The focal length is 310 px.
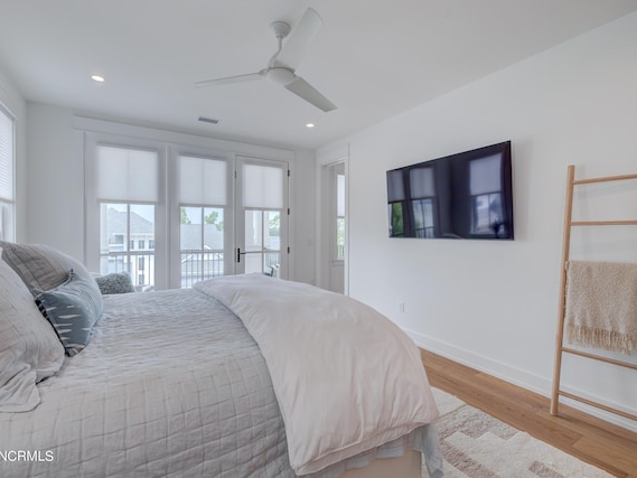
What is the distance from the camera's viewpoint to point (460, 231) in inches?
117

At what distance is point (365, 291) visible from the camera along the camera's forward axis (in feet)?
13.8

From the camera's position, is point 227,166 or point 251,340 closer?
point 251,340

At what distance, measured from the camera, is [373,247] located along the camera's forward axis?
4.09 m

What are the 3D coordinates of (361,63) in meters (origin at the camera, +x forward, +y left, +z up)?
(2.56, -0.34, 1.43)

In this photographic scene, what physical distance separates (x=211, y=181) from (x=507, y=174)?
3558 mm

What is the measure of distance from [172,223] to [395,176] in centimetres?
289

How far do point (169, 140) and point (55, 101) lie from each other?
117 centimetres

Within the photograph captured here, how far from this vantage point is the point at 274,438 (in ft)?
3.65

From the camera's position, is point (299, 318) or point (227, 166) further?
point (227, 166)

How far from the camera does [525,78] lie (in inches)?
101

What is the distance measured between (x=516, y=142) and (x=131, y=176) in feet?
13.6

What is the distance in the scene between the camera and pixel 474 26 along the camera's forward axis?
2112mm

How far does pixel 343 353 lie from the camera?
1.26 meters

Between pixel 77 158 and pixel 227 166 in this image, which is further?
pixel 227 166

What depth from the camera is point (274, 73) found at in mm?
1999

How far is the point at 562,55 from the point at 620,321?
1.90 meters

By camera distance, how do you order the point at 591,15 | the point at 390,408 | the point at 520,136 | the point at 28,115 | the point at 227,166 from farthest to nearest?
the point at 227,166, the point at 28,115, the point at 520,136, the point at 591,15, the point at 390,408

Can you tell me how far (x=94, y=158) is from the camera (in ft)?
11.9

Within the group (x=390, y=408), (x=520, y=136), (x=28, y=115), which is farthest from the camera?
(x=28, y=115)

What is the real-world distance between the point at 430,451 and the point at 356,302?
28.7 inches

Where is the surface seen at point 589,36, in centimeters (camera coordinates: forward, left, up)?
(222, -188, 141)

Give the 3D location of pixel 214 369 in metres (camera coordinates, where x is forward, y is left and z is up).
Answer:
(1.10, 0.37, -0.47)
